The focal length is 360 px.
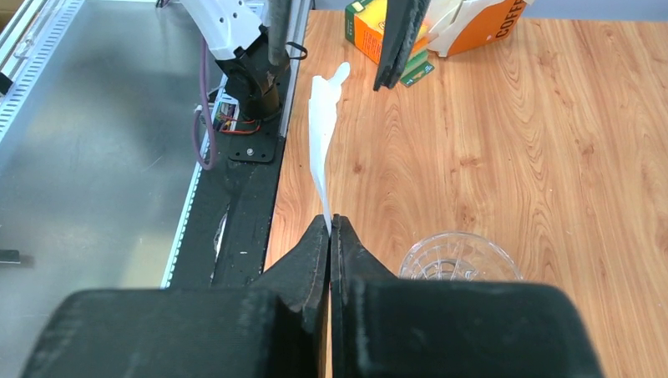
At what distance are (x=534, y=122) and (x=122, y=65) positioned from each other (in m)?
0.717

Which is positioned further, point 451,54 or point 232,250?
point 451,54

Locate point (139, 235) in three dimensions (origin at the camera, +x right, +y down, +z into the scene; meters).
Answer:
(-0.274, 0.066, 0.499)

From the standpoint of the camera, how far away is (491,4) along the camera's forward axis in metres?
0.547

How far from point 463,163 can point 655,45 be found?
0.438 metres

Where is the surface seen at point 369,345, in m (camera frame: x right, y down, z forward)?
(0.003, 0.014, 0.032)

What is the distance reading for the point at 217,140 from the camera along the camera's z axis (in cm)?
56.2

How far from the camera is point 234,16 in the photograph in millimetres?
422

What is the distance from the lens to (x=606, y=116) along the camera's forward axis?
56.8cm

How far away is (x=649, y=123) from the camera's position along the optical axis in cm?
56.0

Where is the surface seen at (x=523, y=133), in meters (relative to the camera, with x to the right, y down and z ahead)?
(0.295, -0.087, 0.558)

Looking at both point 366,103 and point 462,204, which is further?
point 366,103

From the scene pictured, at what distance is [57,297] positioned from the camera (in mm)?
465

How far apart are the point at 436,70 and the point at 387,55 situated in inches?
20.89

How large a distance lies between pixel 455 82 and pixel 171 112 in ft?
1.573

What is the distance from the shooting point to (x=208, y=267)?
0.475 meters

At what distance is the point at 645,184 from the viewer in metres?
0.516

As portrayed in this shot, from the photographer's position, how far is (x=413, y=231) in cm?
49.5

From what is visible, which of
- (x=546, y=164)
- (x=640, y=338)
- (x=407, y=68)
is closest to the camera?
(x=640, y=338)

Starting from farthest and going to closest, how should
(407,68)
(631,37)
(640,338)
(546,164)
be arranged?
(631,37), (407,68), (546,164), (640,338)

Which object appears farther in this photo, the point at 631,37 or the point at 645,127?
the point at 631,37

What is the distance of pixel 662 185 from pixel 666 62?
253 mm

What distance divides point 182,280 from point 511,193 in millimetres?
470
